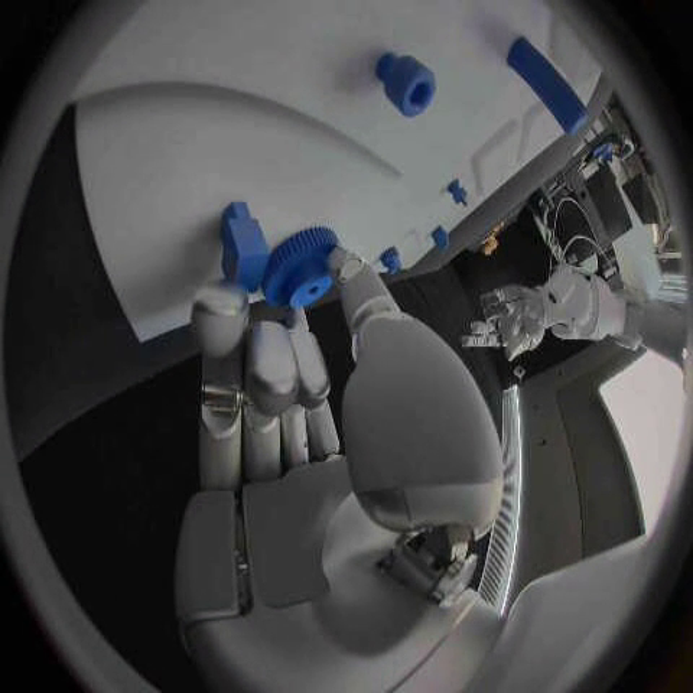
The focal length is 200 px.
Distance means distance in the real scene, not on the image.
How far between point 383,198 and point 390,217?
0.102 feet

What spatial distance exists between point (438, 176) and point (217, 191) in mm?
156

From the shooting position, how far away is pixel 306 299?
0.139 m

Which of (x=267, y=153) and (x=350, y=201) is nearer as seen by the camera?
(x=267, y=153)

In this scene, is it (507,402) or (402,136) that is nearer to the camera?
(402,136)

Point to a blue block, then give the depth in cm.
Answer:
[243, 243], 6.1 cm

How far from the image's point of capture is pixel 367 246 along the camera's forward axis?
17.5 centimetres

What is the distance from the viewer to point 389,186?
11.2 centimetres

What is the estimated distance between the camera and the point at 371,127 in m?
0.065

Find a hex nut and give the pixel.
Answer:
(404, 81)

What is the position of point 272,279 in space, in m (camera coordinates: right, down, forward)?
(-0.041, -0.031, 0.109)

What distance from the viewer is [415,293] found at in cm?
128.1

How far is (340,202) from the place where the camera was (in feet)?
0.342

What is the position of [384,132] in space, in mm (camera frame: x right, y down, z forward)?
(21, -81, 70)

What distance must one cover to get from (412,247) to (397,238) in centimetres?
6.9

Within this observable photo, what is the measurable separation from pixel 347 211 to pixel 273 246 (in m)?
0.050

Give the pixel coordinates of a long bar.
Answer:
(546,81)

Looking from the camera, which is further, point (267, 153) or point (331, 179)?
point (331, 179)

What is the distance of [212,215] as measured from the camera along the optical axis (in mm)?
64

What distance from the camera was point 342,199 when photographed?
0.103 meters
